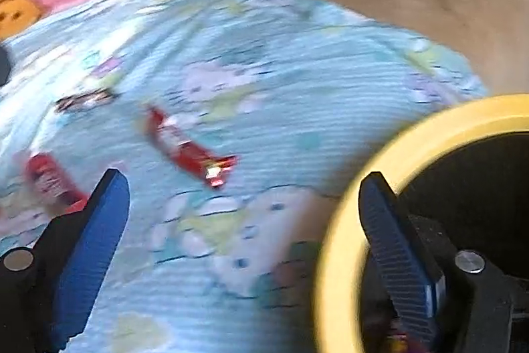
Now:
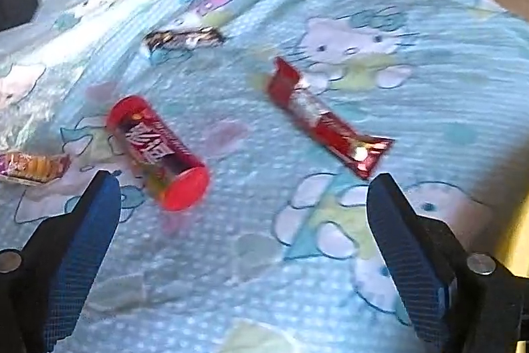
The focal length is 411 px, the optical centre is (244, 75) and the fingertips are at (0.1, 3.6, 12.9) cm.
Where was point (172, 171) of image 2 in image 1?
[66, 206]
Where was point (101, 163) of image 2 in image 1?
[25, 210]
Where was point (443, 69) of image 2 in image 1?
[298, 87]
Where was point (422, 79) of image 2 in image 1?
[279, 99]
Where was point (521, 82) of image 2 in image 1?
[373, 84]
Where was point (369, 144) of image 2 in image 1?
[219, 163]
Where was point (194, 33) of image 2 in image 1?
[92, 94]
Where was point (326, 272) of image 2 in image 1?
[188, 269]
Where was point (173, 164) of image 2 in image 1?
[67, 200]
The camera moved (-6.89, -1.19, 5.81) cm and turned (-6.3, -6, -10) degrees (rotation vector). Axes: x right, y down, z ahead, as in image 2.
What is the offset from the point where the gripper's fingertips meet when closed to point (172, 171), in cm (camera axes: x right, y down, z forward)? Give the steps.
In image 1: (66, 206)
Lens distortion: too large to triangulate
Estimated depth ≈ 22.1 cm
Right of the camera ≈ -4.0 cm
Down from the camera ≈ 5.4 cm
Offset = (right, down, depth) - fingertips = (-4.0, 5.4, 22.1) - (0.1, 3.6, 12.9) = (-4.1, 1.8, 9.2) cm
Between the fingers? no
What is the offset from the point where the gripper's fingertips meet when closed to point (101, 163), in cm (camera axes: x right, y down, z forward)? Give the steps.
In image 1: (25, 210)
Lens distortion: too large to triangulate
Estimated depth ≈ 27.0 cm
Right of the camera ≈ -9.9 cm
Down from the camera ≈ 6.2 cm
Offset = (right, down, depth) - fingertips = (-9.9, 6.2, 27.0) - (0.1, 3.6, 12.9) = (-10.0, 2.6, 14.1) cm
Between the fingers? no
